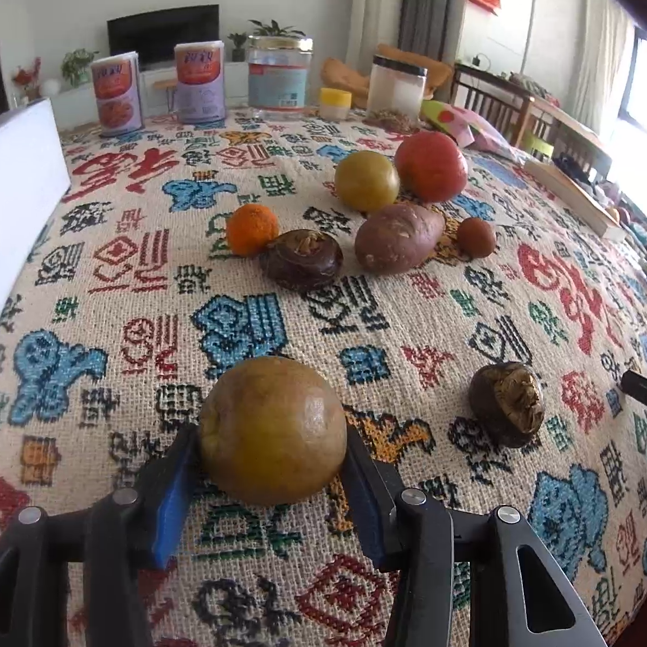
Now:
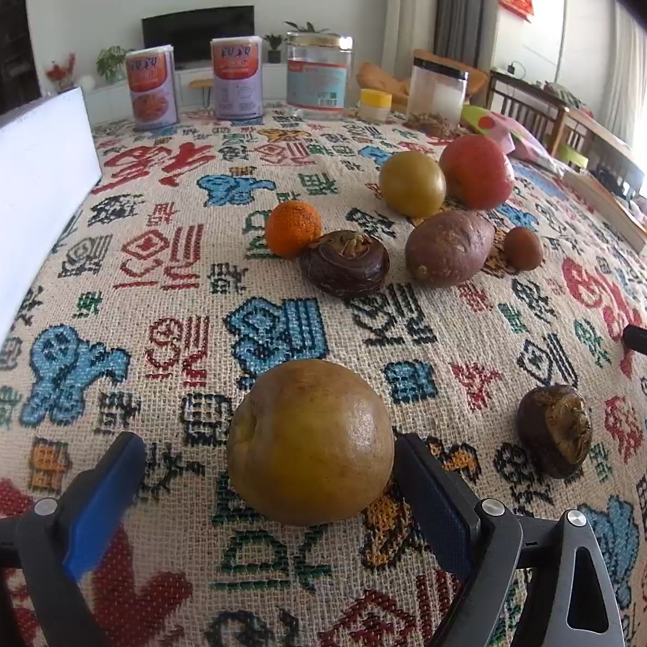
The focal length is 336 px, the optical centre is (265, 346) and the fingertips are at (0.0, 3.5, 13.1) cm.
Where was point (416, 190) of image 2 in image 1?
[368, 187]
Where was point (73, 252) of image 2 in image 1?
[48, 260]
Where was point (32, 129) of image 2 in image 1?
[5, 144]
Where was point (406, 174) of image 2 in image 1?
[359, 173]
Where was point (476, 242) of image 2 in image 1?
[421, 229]
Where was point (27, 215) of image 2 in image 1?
[3, 228]
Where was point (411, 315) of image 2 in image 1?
[365, 305]
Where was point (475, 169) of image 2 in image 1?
[427, 164]
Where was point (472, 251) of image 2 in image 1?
[417, 237]
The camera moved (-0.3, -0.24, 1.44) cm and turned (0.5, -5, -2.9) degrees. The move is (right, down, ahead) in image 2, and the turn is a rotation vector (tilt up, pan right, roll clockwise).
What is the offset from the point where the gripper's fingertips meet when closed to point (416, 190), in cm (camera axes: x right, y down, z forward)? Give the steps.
In image 1: (368, 187)
Lens distortion: too large to triangulate
Estimated depth ≈ 18.7 cm
Right of the camera ≈ 9.9 cm
Down from the camera ≈ -10.2 cm
From the fingertips = (right, down, depth) - fingertips = (9.9, -10.2, 18.7) - (0.0, 3.5, 13.1) = (9.9, -13.7, 5.6) cm
Between the fingers? no
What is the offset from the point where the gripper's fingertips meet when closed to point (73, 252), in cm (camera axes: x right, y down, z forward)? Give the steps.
In image 1: (48, 260)
Lens distortion: too large to triangulate
Estimated depth ≈ 19.2 cm
Right of the camera ≈ -12.9 cm
Down from the camera ≈ -6.3 cm
From the fingertips = (right, down, depth) - fingertips = (-12.9, -6.3, 19.2) - (0.0, 3.5, 13.1) = (-12.9, -9.8, 6.1) cm
Between the fingers? no
